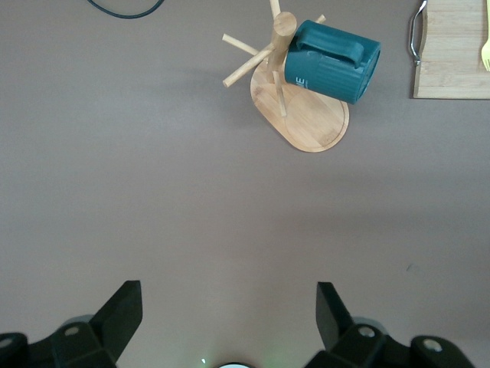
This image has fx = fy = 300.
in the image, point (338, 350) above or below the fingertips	Below.
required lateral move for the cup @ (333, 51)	Right.
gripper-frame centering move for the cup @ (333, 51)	10.4cm right, 19.6cm up.
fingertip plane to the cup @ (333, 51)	17.8cm.
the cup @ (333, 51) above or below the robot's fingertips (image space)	Above.
